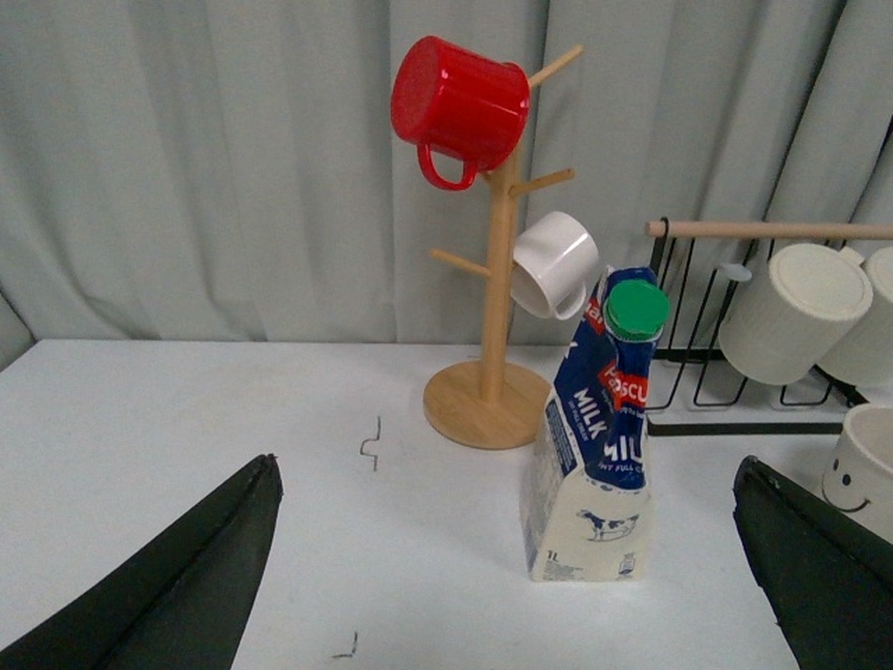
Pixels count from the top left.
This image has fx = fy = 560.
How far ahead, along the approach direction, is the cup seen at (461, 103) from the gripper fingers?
That'd be 306 millimeters.
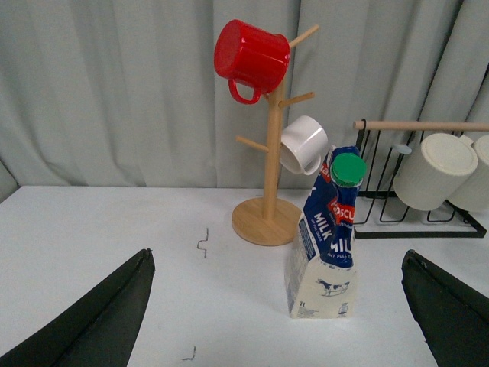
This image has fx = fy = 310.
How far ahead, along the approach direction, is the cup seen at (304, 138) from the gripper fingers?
That'd be 368 millimeters.
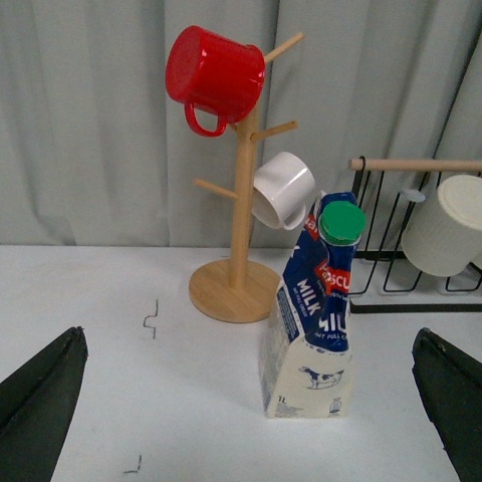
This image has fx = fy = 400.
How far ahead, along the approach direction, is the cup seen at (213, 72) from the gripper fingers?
That'd be 305 millimeters.
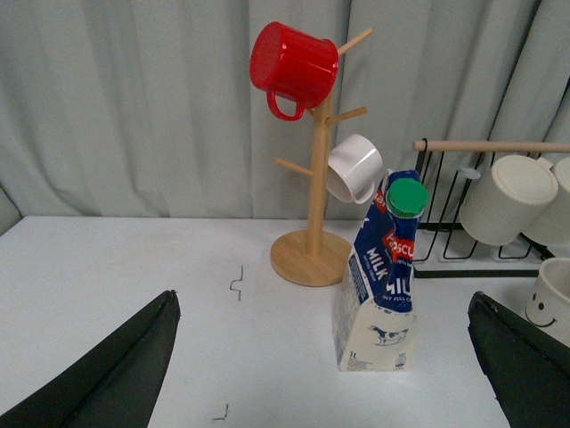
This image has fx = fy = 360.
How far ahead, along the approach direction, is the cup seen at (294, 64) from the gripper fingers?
That'd be 305 millimeters.
